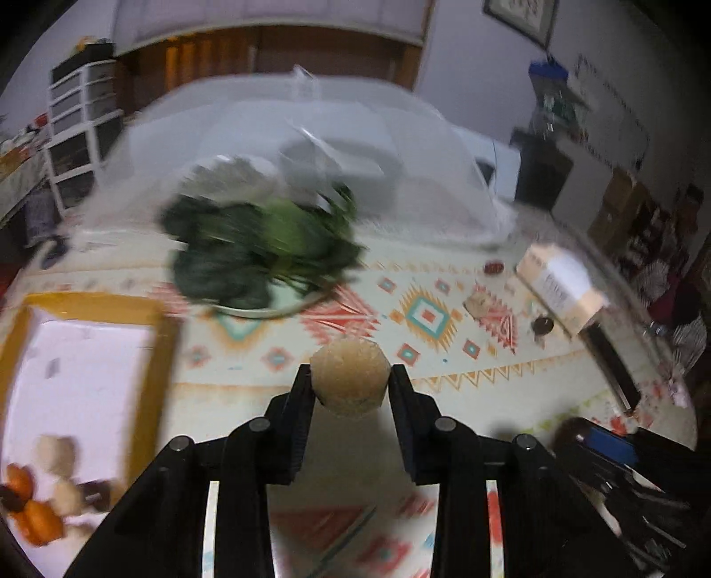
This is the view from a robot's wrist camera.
> Looking at this photo, what's the depth of point (229, 230), in mm? Digits only.
211
> distance from point (167, 134) to point (413, 142), in mm? Digits only.
379
> Which one's nearer, point (413, 142) or point (263, 281)?
point (263, 281)
> I'd like the distance from the camera to point (273, 80). I need it in mm. Digits only.
300
> Can you tell if point (167, 134) is more than 600 millimeters away from the camera? Answer yes or no.
No
> In terms of distance to the camera, which is greater: point (482, 394) or point (502, 222)?
point (502, 222)
> Distance, point (229, 230) to point (263, 281), in mm? Digits only.
53
